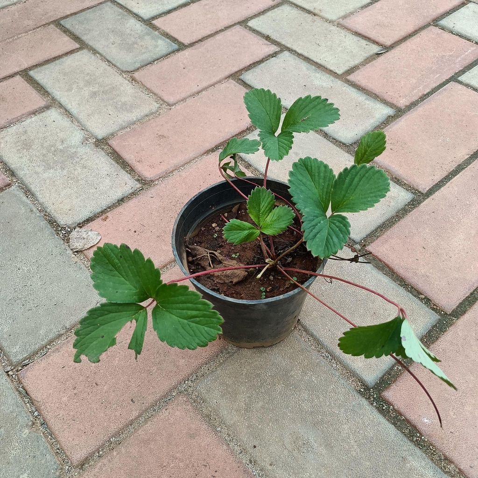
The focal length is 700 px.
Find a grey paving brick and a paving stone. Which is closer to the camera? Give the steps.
Grey paving brick: pixel (337, 163), depth ≈ 72.8 cm
Paving stone: pixel (106, 388), depth ≈ 57.9 cm
Comparison: 57.9 < 72.8
Closer to the camera: paving stone
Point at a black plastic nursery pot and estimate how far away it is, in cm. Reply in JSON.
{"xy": [238, 311], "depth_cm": 53.0}
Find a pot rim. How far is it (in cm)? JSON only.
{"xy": [215, 293], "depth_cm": 51.5}
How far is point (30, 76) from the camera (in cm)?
83.4
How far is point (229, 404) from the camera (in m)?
0.57
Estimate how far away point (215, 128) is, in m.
0.77
